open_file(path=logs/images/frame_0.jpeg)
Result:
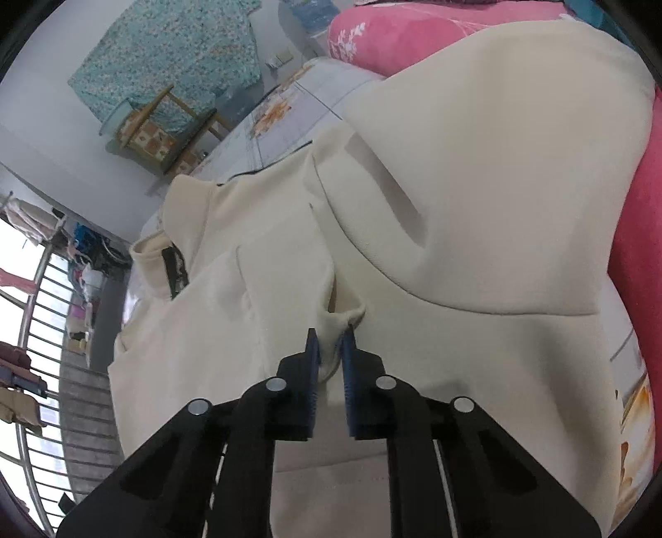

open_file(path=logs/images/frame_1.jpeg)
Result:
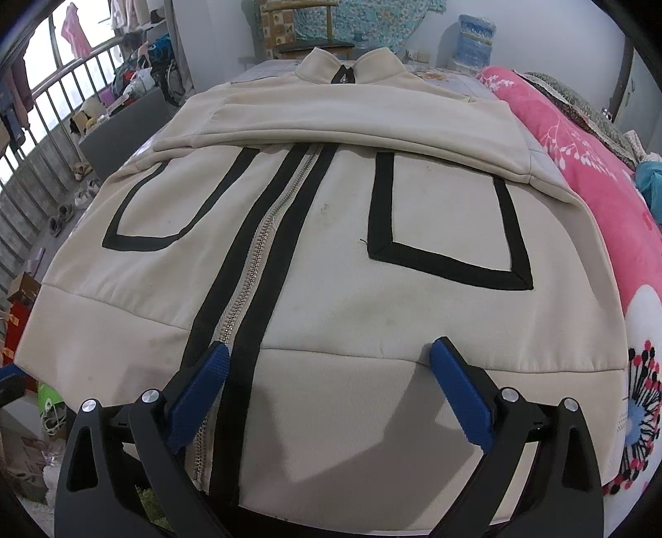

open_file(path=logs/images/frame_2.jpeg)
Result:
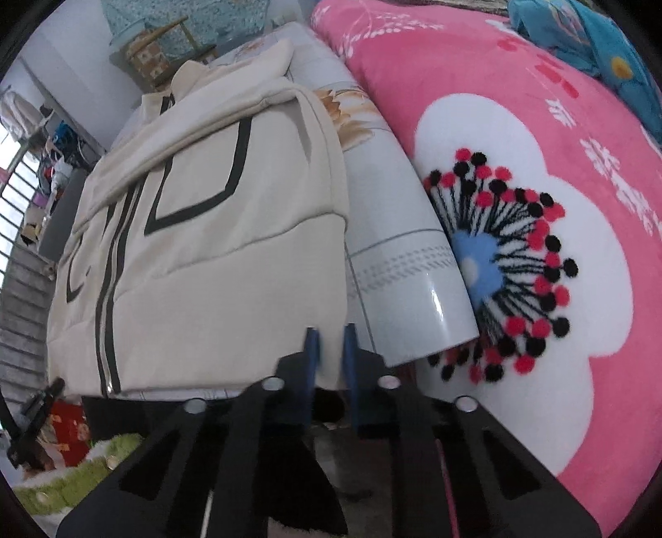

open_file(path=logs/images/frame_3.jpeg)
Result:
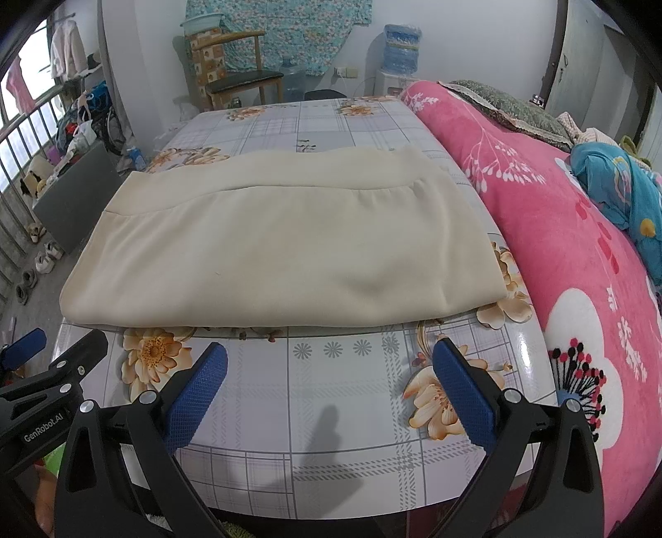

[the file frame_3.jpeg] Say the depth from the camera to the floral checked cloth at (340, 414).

17.0cm

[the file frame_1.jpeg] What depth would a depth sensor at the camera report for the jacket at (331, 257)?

14.5cm

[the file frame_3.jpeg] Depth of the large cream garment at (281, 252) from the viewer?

20.7cm

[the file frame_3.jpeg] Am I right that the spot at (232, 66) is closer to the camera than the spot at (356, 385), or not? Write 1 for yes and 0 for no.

0

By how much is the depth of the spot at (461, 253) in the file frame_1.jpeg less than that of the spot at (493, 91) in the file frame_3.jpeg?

32.0cm

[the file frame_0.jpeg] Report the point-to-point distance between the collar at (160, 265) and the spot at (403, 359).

27.7cm

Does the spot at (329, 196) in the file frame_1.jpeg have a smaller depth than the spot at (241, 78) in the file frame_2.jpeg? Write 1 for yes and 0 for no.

1

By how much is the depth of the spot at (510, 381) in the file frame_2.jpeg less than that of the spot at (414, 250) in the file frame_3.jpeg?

11.3cm

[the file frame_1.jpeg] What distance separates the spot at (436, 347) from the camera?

10.7cm

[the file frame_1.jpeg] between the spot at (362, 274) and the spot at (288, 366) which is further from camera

the spot at (362, 274)

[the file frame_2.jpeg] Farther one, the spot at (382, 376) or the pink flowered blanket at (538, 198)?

the pink flowered blanket at (538, 198)

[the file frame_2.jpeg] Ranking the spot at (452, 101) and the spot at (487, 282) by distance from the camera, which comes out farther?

the spot at (452, 101)

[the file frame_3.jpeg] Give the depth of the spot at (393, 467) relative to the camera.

14.2cm

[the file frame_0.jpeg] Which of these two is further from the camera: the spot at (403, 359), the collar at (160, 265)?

the collar at (160, 265)

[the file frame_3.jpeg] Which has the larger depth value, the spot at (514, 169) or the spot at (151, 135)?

the spot at (151, 135)

